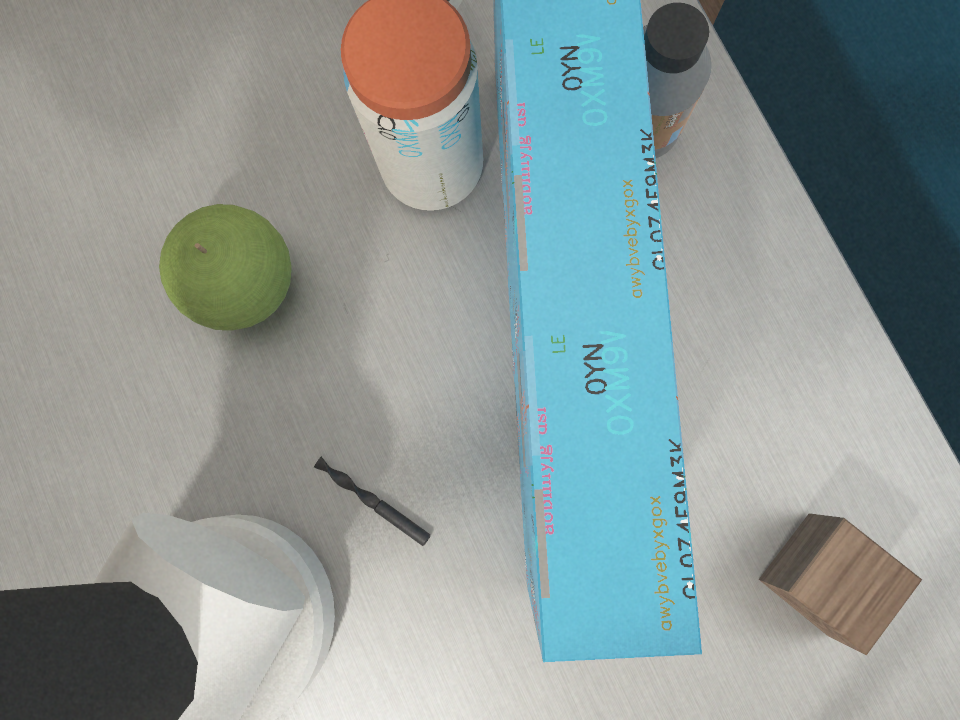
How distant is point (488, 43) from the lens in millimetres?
480

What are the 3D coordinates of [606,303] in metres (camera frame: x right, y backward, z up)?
(0.045, -0.269, 0.020)

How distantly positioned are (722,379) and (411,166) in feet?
0.703

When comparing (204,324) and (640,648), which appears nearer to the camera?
(640,648)

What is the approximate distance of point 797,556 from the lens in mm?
402

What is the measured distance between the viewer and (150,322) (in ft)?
1.508

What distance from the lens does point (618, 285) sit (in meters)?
0.270

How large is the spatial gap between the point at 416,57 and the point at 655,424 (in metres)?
0.194

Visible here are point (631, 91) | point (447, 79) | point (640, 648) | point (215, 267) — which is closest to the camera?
point (640, 648)

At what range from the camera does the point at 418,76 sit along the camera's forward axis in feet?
1.103

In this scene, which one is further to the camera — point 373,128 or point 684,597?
point 373,128

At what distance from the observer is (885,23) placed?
2.435ft

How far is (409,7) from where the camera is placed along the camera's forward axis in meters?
0.341

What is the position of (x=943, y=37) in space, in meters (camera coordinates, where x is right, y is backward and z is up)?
(0.414, -0.683, 0.288)

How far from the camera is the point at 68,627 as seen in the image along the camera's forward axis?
24.9 cm

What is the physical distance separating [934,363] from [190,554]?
888 mm

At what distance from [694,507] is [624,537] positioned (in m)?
0.192
